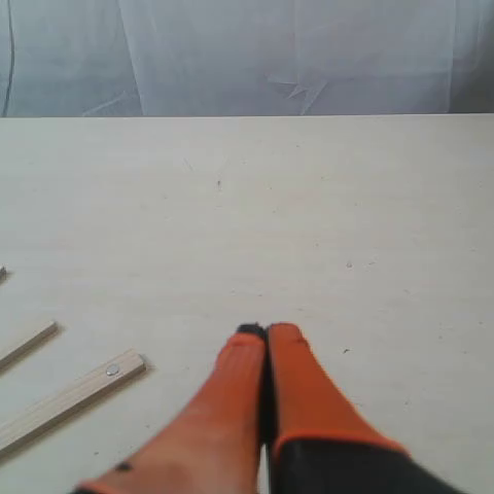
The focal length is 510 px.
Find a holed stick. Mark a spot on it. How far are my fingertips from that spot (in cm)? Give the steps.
Where the fingertips would meet: pixel (268, 361), depth ≈ 12.0 cm
Holed stick: pixel (54, 413), depth ≈ 30.4 cm
Ahead = object depth - fingertip depth = 30.4 - 12.0 = 18.4 cm
Right of the fingertips ≈ -12.8 cm
Down from the fingertips ≈ 7.9 cm
Total distance = √(ahead² + right² + down²) = √(18.4² + (-12.8)² + 7.9²) = 23.8 cm
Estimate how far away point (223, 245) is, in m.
0.444
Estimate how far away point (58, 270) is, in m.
0.422
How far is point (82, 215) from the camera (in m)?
0.492
